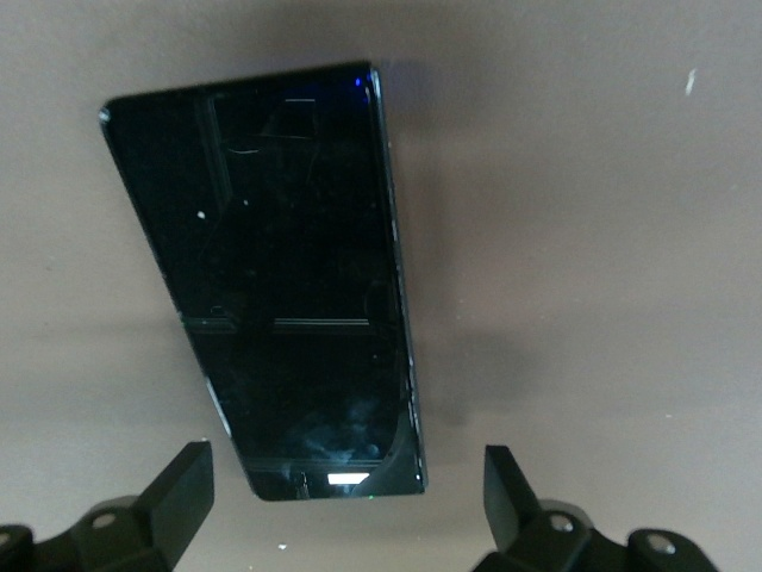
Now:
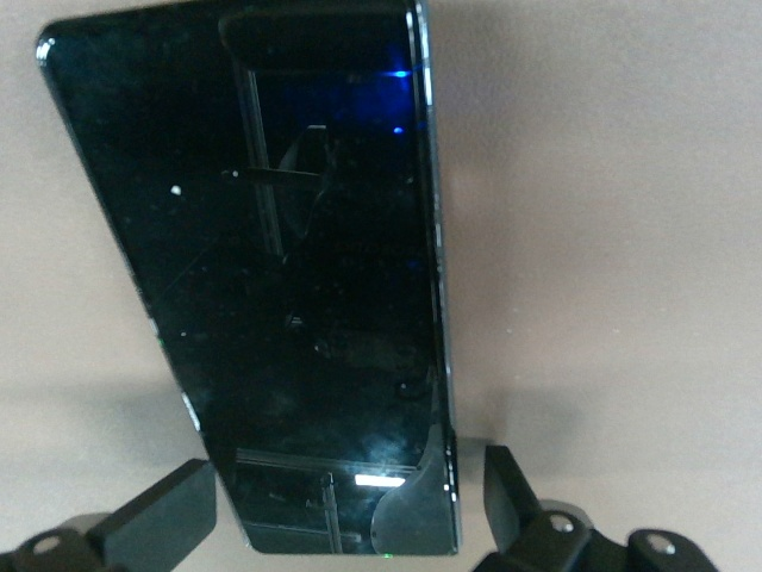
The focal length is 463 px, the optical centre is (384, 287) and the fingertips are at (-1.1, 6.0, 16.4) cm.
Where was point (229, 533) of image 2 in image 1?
[240, 484]
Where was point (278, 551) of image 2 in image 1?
[279, 498]
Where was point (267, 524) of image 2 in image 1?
[272, 471]
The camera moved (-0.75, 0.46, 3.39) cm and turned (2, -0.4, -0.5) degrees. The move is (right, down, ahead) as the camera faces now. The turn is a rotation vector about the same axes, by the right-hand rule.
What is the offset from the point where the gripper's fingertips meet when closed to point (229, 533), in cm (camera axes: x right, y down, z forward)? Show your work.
Same point in image 1: (240, 484)
Lens distortion: small
Corrected for the turn = (240, 484) rotated by (-2, 0.4, 0.5) degrees = (240, 502)
Parallax in y = 502 - 533 = -31 px
Pixels from centre = 502 - 287 = 215 px
Depth = (focal length * move down - pixels from centre * move ahead) / parallax = (463 * 0.46 - 215 * 3.39) / (-31) = (212.98 - 728.85) / (-31) = -515.87 / (-31) = 16.6 cm
Right of the camera = (x - centre x) * depth / focal length = (229 - 384) * 16.6 / 463 = -5.6 cm
Down from the camera = (y - centre y) * depth / focal length = (533 - 287) * 16.6 / 463 = 8.8 cm
From the fingertips = (right, down, depth) - fingertips = (-5.6, 8.8, 16.6) - (-1.1, 6.0, 16.4) = (-4.5, 2.8, 0.2) cm
Would closing now pinch that exact spot? no
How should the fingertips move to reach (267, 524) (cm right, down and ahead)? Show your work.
Same point in image 1: (272, 471)
Lens distortion: small
Corrected for the turn = (272, 471) rotated by (-2, 0.4, 0.5) degrees = (272, 489)
Parallax in y = 489 - 524 = -35 px
Pixels from centre = 489 - 287 = 202 px
Depth = (focal length * move down - pixels from centre * move ahead) / parallax = (463 * 0.46 - 202 * 3.39) / (-35) = (212.98 - 684.78) / (-35) = -471.8 / (-35) = 13.5 cm
Right of the camera = (x - centre x) * depth / focal length = (267 - 384) * 13.5 / 463 = -3.4 cm
Down from the camera = (y - centre y) * depth / focal length = (524 - 287) * 13.5 / 463 = 6.9 cm
From the fingertips = (right, down, depth) - fingertips = (-3.4, 6.9, 13.5) - (-1.1, 6.0, 16.4) = (-2.3, 0.9, -2.9) cm
Would closing now pinch that exact spot? maybe
